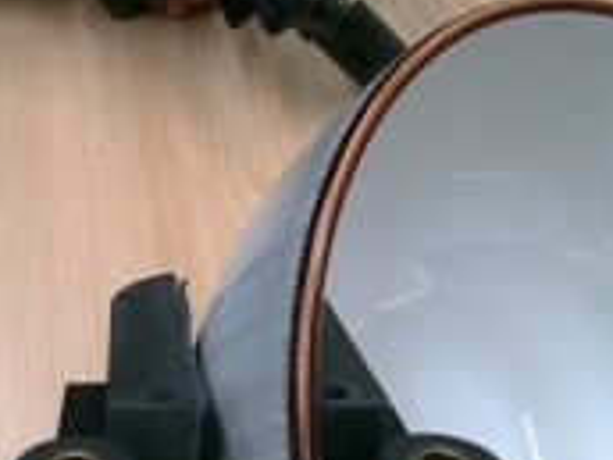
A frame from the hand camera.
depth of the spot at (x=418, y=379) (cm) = 17
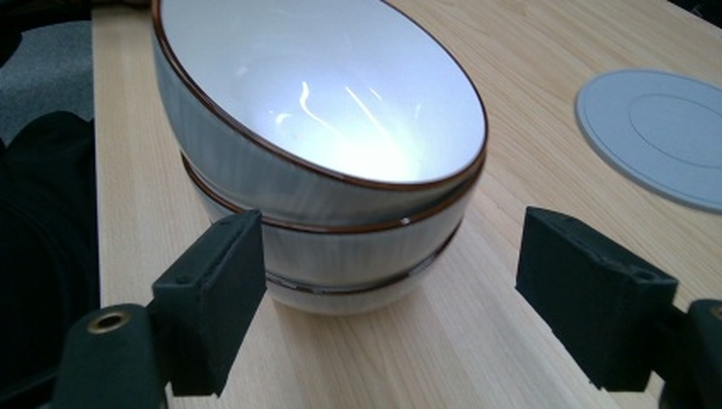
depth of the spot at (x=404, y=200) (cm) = 11
